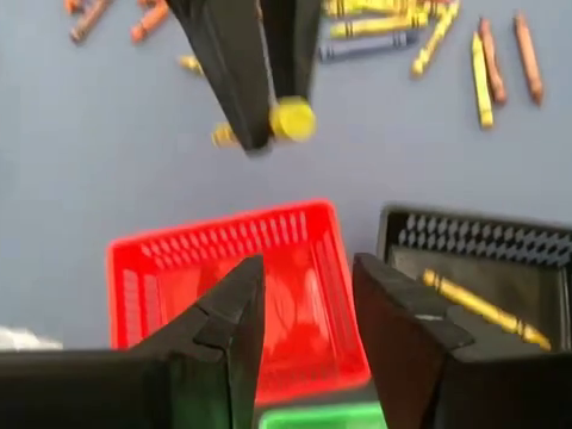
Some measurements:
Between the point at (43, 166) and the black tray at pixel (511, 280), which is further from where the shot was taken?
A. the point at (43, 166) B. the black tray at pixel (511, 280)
A. the point at (43, 166)
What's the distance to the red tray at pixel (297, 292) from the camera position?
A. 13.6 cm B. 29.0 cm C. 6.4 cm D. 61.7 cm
B. 29.0 cm
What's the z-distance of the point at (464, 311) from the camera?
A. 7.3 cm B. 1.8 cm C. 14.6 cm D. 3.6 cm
A. 7.3 cm
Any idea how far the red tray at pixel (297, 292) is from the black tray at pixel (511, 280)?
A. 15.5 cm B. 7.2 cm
A. 15.5 cm
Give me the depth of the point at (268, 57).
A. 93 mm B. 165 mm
A. 93 mm
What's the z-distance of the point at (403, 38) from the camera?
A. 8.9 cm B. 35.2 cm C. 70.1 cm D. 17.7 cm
B. 35.2 cm
